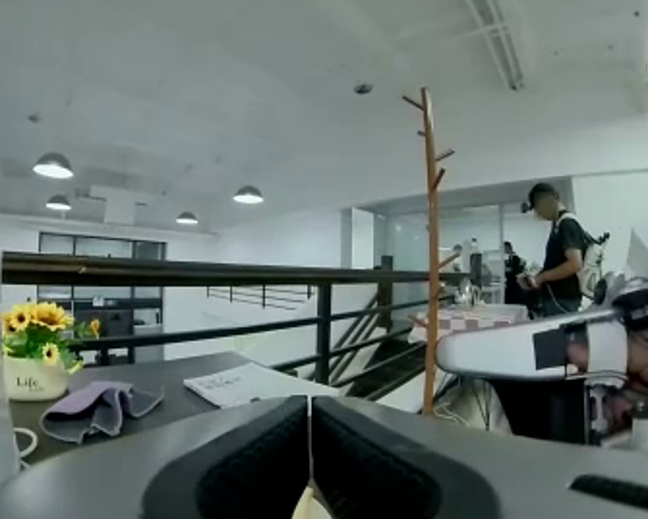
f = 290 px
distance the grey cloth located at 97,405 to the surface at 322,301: 1.0 meters
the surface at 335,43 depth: 2.9 meters
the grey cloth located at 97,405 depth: 0.3 meters
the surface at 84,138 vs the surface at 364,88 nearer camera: The surface at 364,88
